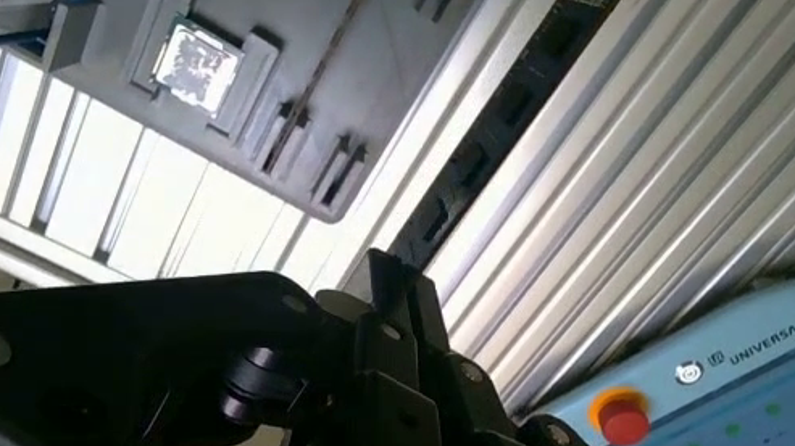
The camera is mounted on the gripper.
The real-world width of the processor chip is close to 0.036 m.
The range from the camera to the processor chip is 0.317 m.
